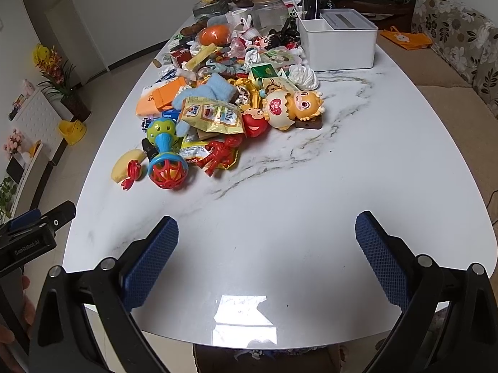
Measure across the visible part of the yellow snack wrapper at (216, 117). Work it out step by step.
Physical size ≈ 9.2 cm
Edges: (182, 110), (243, 123)
Size in the image = √((243 - 182)² + (123 - 110)²) = 62 px
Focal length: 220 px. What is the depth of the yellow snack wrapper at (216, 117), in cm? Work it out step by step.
Distance from the camera = focal length · physical size / size in the image = 220 · 9.2 / 62 = 32.6 cm
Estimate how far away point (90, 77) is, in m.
2.968
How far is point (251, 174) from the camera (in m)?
0.336
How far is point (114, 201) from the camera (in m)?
0.347
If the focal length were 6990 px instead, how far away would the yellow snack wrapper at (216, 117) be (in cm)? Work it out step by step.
Distance from the camera = focal length · physical size / size in the image = 6990 · 9.2 / 62 = 1037.2 cm
